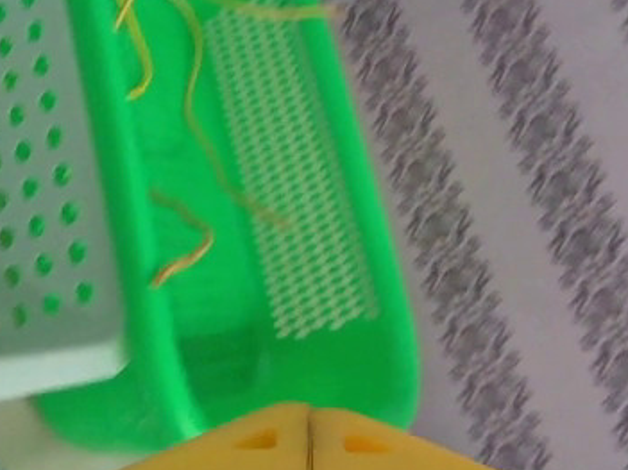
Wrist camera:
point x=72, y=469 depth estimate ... 308 mm
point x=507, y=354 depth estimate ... 708 mm
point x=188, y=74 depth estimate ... 490 mm
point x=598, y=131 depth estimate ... 673 mm
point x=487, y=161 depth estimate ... 717 mm
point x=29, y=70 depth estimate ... 260 mm
